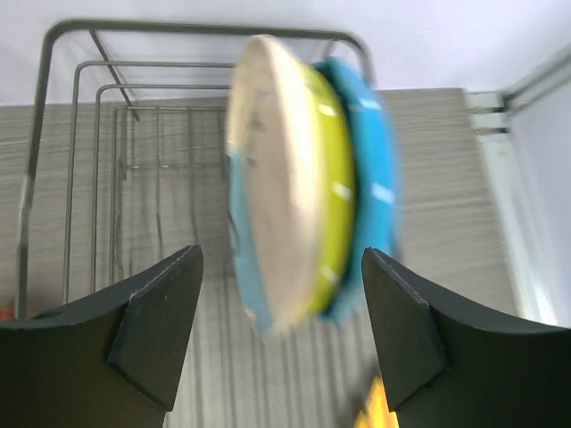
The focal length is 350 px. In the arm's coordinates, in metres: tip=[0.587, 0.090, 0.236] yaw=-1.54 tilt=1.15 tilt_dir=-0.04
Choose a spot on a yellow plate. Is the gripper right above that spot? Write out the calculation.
Yellow plate: at (335, 140)
Spot straight below the gripper: (252, 286)
Gap right in the image ≈ 0.031 m
Gap up in the image ≈ 0.063 m
Image right, in the arm's axes = (cos(yaw), sin(yaw)) = (cos(-1.54), sin(-1.54)) = (0.031, -1.000)
Image up, in the arm's axes = (-sin(yaw), cos(yaw)) = (1.000, 0.031)
Move = gap right * image right + gap up * image up = 0.031 * (0.031, -1.000) + 0.063 * (1.000, 0.031) = (0.064, -0.029) m
New position = tip + move = (0.587, 0.090) + (0.064, -0.029) = (0.651, 0.061) m
Distance to move = sqrt(0.064^2 + (-0.029)^2) = 0.070 m
Lined up (within 0.02 m)? 0.070 >= 0.02, so no
